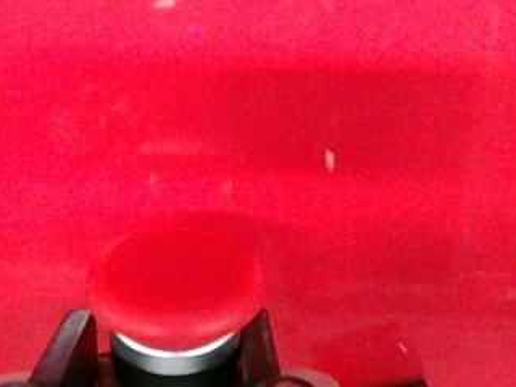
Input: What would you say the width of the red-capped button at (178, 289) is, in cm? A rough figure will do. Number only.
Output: 4
